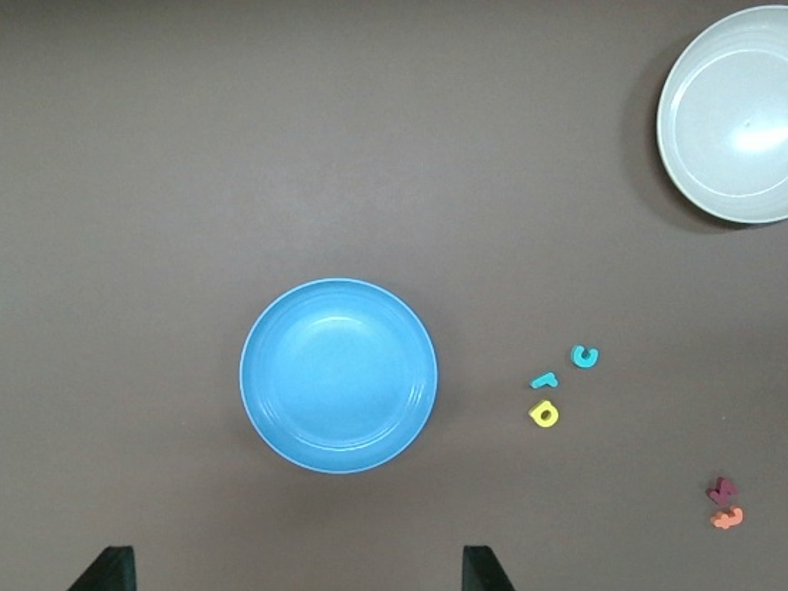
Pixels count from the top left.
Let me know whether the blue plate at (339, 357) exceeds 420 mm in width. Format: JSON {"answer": false}
